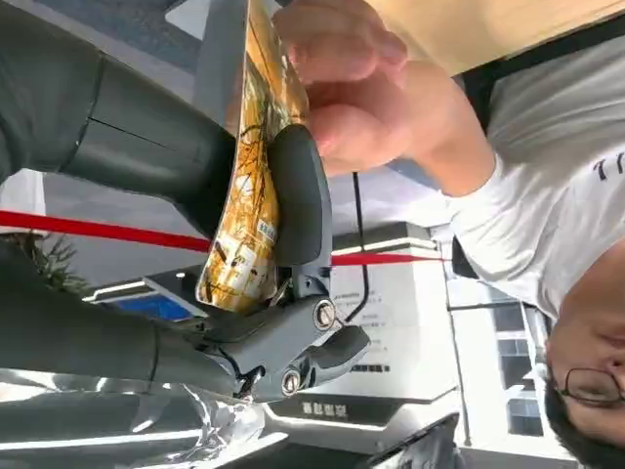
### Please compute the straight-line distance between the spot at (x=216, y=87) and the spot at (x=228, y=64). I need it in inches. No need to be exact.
About 3 in apart.

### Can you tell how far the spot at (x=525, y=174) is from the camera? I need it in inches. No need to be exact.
The spot at (x=525, y=174) sits about 27 in away.

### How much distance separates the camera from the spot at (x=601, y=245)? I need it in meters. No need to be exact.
Maybe 0.67 m.

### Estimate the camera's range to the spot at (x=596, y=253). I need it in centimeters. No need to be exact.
Depth: 67 cm.

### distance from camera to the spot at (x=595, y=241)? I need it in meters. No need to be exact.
About 0.67 m.

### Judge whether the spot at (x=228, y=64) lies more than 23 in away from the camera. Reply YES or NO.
YES

